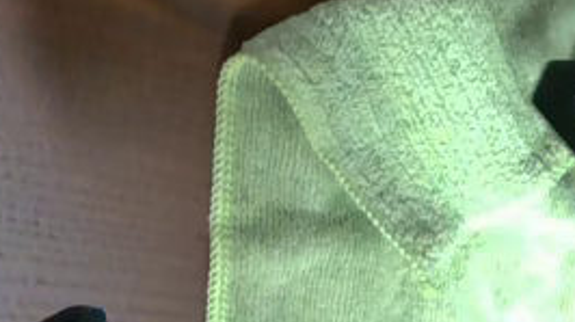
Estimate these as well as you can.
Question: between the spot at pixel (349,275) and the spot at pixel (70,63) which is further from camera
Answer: spot at pixel (349,275)

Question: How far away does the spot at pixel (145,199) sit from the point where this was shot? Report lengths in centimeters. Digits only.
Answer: 20.5

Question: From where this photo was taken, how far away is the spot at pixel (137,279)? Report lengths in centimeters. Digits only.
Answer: 21.1

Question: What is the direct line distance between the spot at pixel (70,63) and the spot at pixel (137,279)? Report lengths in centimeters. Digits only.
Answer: 6.3

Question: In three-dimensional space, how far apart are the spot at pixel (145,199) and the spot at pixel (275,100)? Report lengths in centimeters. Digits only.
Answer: 4.5

